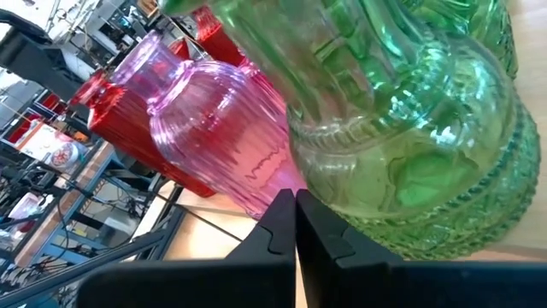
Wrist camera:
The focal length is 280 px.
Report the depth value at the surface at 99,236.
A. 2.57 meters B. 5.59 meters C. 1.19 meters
A

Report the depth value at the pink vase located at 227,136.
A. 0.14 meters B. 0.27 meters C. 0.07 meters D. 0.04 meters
A

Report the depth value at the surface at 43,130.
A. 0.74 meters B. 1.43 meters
B

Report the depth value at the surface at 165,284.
0.03 meters.

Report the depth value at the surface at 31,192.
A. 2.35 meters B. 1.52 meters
B

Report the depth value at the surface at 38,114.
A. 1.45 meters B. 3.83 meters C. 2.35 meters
B

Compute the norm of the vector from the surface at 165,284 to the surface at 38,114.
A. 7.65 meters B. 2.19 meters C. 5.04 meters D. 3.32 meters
C

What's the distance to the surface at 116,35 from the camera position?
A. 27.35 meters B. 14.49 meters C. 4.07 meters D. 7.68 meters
C

